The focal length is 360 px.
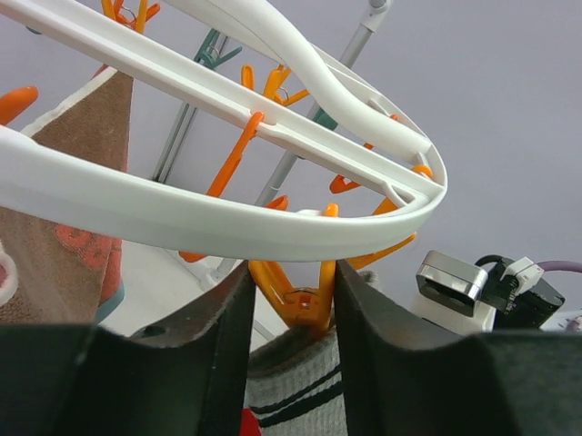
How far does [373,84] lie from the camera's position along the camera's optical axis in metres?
0.709

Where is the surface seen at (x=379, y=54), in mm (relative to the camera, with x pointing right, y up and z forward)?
(162, 323, 690)

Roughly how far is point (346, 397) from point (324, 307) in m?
0.032

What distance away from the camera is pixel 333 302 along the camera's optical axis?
0.131 meters

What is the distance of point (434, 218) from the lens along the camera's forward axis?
742 mm

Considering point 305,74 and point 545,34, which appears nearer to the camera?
point 305,74

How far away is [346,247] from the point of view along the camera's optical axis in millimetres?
99

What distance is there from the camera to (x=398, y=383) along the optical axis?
0.055 m

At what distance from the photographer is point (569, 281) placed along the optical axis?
637 millimetres

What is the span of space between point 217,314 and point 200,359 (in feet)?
0.075

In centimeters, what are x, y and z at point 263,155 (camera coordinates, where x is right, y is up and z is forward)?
(-7.7, 14.9, 83.0)

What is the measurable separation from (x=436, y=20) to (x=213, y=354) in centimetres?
74.3

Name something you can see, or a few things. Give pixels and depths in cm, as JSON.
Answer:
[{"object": "orange clothespin clip", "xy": [296, 295], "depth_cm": 13.1}]

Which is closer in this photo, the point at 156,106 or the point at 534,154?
the point at 534,154

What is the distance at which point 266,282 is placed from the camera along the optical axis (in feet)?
0.426

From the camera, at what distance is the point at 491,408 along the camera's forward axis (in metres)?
0.033

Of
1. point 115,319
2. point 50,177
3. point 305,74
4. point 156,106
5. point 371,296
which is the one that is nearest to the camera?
point 50,177

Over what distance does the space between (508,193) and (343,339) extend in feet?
2.296
